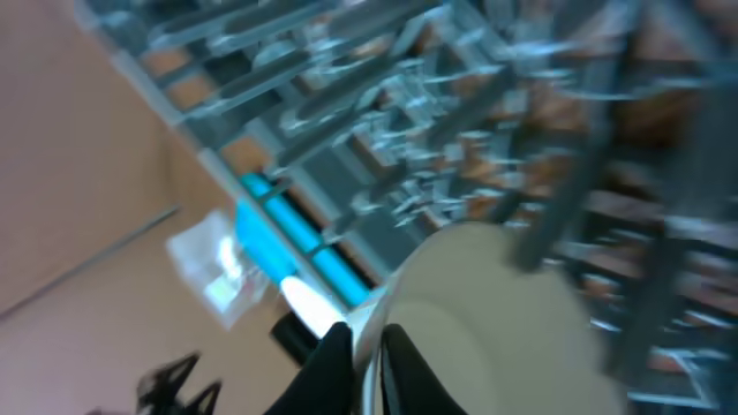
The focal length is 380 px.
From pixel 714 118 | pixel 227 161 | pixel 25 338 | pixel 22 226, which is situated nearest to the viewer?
pixel 714 118

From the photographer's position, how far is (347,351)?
8.2cm

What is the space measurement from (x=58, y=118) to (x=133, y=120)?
0.123m

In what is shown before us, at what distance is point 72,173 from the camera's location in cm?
59.4

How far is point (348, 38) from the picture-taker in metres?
0.131

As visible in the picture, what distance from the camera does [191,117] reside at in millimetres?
264

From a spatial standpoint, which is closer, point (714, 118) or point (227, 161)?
point (714, 118)

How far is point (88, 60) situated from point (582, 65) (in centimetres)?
52.0

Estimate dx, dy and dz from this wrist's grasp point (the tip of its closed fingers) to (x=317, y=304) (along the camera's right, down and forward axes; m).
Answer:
(-0.078, 0.127, 0.517)

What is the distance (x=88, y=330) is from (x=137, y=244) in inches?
10.10

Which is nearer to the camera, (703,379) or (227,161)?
(703,379)

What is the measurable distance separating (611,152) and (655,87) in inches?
1.27

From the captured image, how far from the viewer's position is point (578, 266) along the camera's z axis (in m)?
0.208

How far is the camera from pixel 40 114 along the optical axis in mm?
452

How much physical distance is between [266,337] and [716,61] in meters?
1.219

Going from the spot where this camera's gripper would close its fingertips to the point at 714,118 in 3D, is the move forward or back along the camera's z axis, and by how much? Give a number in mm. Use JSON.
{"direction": "forward", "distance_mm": 21}

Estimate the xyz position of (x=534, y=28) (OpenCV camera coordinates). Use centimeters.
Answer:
(7.1, -7.4, 15.5)

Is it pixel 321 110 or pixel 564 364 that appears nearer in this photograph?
pixel 564 364

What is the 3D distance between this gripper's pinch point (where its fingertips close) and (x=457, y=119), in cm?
9.5

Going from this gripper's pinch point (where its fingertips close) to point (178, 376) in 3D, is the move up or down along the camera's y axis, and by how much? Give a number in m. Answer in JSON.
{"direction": "down", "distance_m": 0.266}

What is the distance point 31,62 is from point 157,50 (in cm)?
23.5

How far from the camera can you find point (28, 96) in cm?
42.0

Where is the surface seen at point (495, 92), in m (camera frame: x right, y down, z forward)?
(0.056, -0.049, 0.160)

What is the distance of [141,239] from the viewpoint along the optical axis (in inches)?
44.22

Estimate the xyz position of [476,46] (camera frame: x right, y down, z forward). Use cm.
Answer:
(5.1, -7.3, 17.2)

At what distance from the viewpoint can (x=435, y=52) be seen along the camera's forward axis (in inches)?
7.23

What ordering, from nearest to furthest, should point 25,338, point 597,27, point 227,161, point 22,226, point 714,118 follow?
point 714,118 < point 597,27 < point 227,161 < point 22,226 < point 25,338
